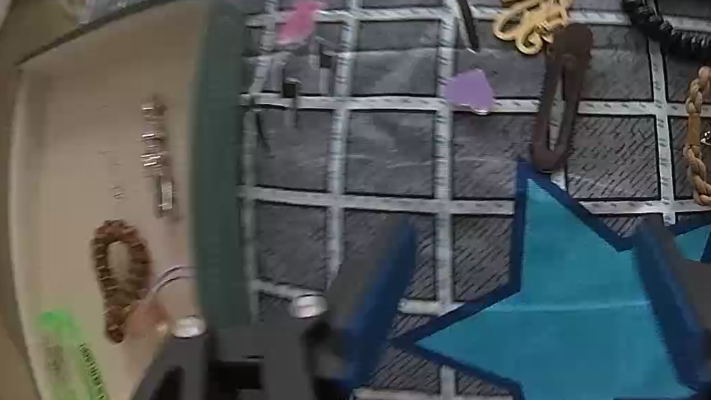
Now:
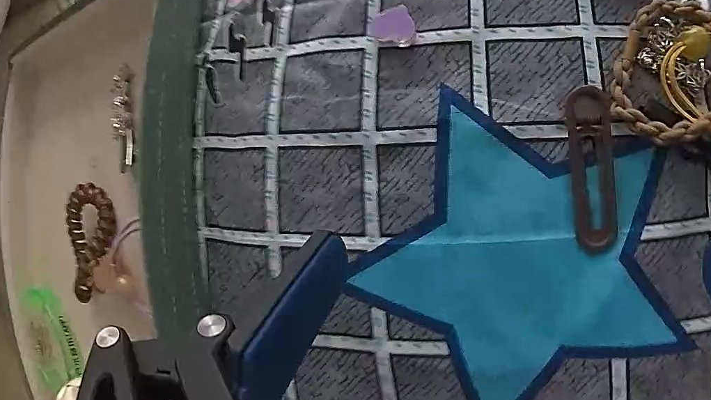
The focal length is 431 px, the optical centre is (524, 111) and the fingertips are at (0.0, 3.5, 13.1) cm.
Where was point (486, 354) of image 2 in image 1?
out of view
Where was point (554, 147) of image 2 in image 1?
[625, 223]
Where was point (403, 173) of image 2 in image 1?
[478, 243]
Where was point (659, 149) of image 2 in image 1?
out of view
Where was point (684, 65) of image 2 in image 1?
out of view
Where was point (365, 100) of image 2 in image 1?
[438, 167]
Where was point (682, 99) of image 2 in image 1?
out of view
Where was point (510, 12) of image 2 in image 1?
[587, 84]
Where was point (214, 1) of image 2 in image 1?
[258, 33]
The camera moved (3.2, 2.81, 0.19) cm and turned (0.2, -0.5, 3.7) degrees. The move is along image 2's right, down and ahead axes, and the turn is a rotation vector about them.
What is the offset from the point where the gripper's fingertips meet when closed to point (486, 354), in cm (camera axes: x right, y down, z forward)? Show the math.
In image 1: out of view, so can't triangulate
Depth by eye ≈ 13.8 cm
Right of the camera ≈ -1.4 cm
Down from the camera ≈ 8.8 cm
Offset = (right, down, depth) - fingertips = (-1.4, 8.8, 13.8) - (0.0, 3.5, 13.1) = (-1.4, 5.3, 0.7) cm
If I closed now, would that point be between the fingertips? no
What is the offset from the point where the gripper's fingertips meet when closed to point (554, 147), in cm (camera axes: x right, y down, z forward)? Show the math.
In image 1: (625, 223)
Lens distortion: small
Corrected for the turn = (625, 223) rotated by (-0.2, 0.5, -3.7) degrees = (636, 218)
Shift in x = 636 - 554 = 82 px
Pixels from centre = 636 - 524 = 112 px
Depth = (focal length · move right - pixels from centre · move ahead) / shift = (431 · 3.2 - 112 · 0.19) / 82 = (1379.2 - 21.28) / 82 = 1357.92 / 82 = 16.6 cm
Right of the camera = (x - centre x) · depth / focal length = (554 - 524) · 16.6 / 431 = 1.2 cm
Down from the camera = (y - centre y) · depth / focal length = (147 - 111) · 16.6 / 431 = 1.4 cm
Offset = (right, down, depth) - fingertips = (1.2, 1.4, 16.6) - (0.0, 3.5, 13.1) = (1.2, -2.1, 3.5) cm
If I closed now, would that point be between the fingertips? no
